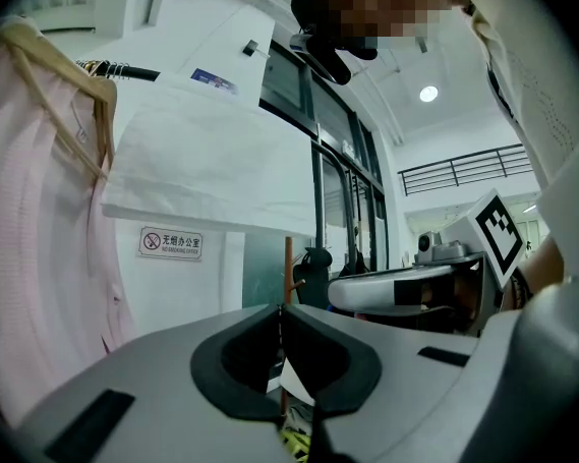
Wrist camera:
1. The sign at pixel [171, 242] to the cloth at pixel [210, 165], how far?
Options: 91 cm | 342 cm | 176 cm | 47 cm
47 cm
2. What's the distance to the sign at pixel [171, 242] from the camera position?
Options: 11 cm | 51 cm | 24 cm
51 cm
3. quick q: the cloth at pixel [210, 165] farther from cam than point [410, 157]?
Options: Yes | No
No
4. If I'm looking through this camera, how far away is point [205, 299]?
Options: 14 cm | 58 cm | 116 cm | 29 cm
58 cm
